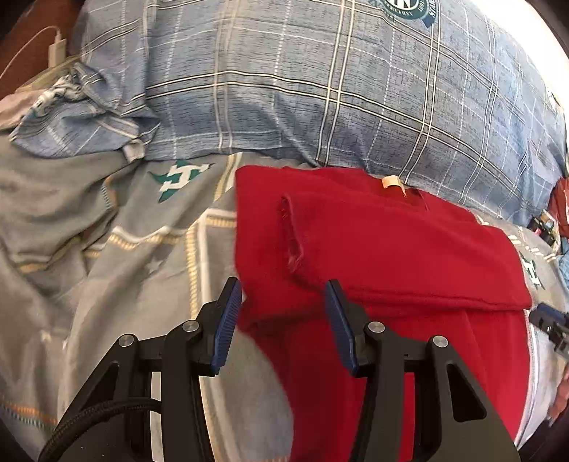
Of the spot at pixel <151, 177> and the spot at pixel <242, 310>, the one nearer the lens is the spot at pixel <242, 310>.
Between the spot at pixel <272, 294> and the spot at pixel <312, 81>, the one that lies farther from the camera is the spot at pixel <312, 81>.
Going straight from the spot at pixel <312, 81> to the spot at pixel <242, 310> covers 27 centimeters.
